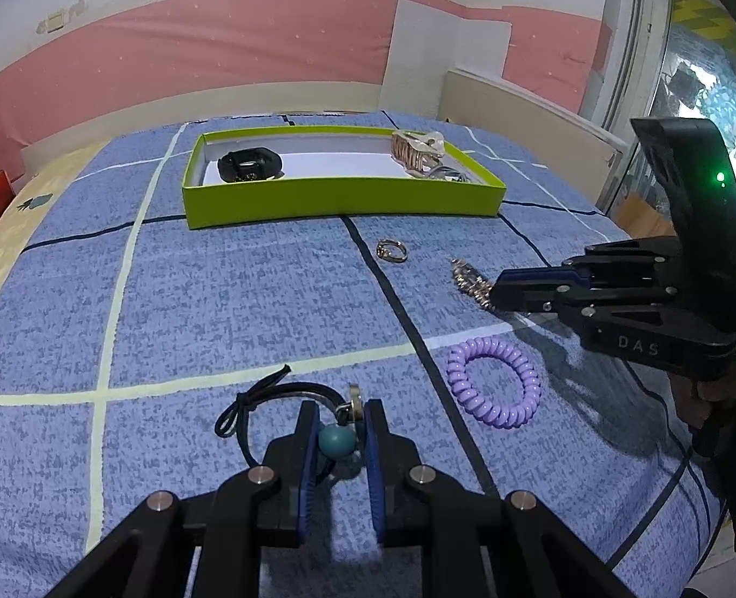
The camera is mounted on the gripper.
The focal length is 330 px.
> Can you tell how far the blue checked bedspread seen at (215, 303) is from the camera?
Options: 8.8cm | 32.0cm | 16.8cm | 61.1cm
16.8cm
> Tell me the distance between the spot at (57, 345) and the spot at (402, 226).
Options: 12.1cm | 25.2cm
25.2cm
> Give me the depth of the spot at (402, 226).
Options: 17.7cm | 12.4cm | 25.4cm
25.4cm
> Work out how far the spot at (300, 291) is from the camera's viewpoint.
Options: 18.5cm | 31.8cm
18.5cm
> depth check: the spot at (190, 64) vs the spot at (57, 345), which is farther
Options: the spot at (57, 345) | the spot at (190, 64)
the spot at (190, 64)
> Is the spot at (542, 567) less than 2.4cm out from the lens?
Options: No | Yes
No
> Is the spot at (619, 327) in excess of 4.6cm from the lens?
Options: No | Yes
Yes
